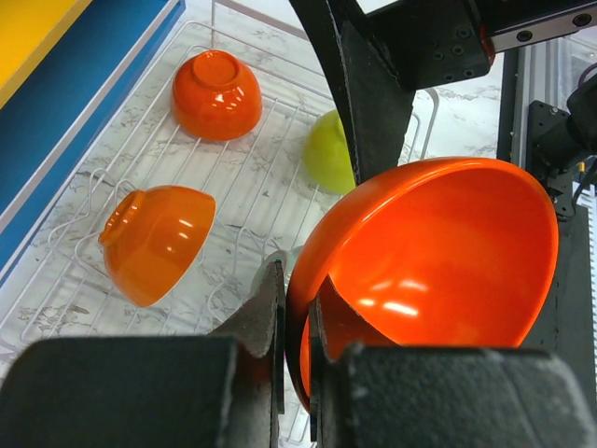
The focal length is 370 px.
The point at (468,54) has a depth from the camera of 7 in.
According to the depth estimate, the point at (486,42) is 6 in from the camera.
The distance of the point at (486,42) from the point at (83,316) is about 16 in.
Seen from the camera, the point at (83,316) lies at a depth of 14 in.
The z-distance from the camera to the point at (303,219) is 17 in.
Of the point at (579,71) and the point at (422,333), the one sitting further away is the point at (579,71).
